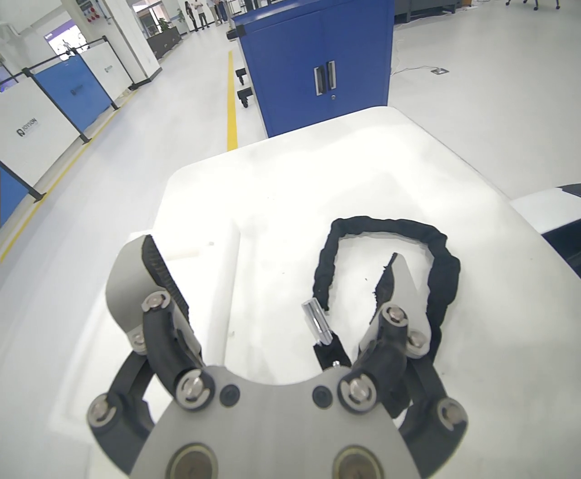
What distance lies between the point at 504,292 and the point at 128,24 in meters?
6.84

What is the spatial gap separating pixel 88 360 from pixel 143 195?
6.012 feet

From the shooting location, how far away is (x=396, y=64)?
2.24 m

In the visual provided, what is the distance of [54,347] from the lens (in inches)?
42.62

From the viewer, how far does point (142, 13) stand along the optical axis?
482.2 centimetres

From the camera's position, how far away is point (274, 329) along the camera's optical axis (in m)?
0.27

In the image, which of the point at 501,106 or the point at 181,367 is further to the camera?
the point at 501,106

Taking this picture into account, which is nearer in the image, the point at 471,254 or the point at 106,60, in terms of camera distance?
the point at 471,254

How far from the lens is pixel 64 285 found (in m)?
1.36

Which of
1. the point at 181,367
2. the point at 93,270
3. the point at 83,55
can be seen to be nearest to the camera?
the point at 181,367

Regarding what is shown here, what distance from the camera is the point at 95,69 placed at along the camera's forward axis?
3581 millimetres

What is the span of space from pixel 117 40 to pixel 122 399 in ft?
21.42

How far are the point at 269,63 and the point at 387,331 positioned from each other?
1089 mm

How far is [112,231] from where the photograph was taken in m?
1.58

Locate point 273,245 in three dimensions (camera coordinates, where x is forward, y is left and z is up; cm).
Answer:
(34.9, 0.8, -0.4)

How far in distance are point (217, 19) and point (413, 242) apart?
27.804 feet

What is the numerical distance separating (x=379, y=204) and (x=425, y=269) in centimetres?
12.6

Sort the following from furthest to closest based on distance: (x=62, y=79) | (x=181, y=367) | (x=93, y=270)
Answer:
(x=62, y=79) → (x=93, y=270) → (x=181, y=367)

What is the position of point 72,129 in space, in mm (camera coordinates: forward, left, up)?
(2995, 3063, 1703)

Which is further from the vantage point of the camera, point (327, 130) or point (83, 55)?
point (83, 55)

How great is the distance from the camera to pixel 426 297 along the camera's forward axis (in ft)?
0.80

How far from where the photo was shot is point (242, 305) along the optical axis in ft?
0.98

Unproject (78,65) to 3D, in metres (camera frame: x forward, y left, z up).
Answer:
(3.210, 3.314, 2.950)
